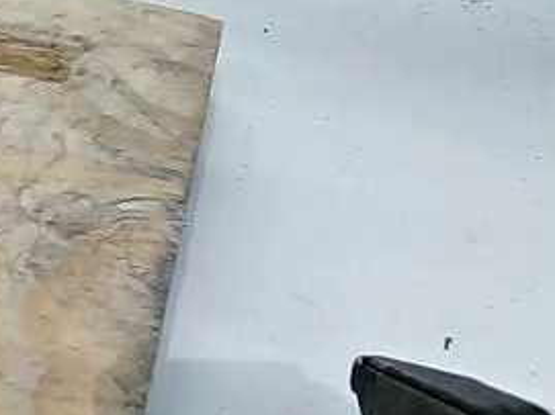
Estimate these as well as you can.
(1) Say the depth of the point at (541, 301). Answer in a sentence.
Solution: The camera sees the point at (541, 301) at a depth of 0.173 m.
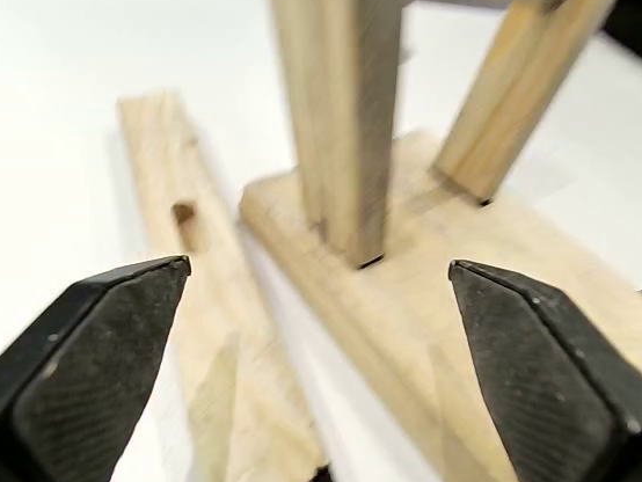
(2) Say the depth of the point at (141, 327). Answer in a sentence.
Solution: The camera sees the point at (141, 327) at a depth of 0.078 m.
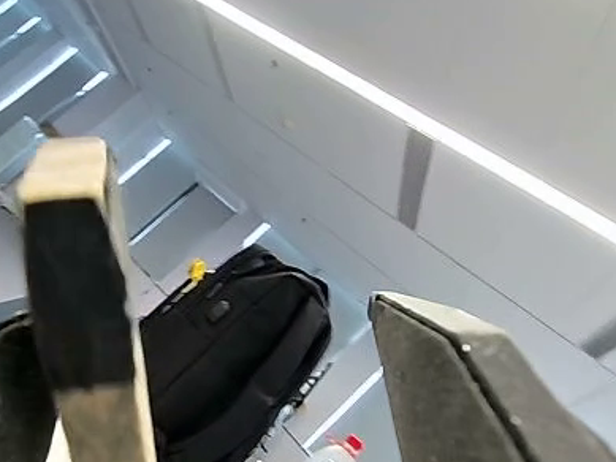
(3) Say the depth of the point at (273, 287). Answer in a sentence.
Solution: The camera sees the point at (273, 287) at a depth of 0.756 m.
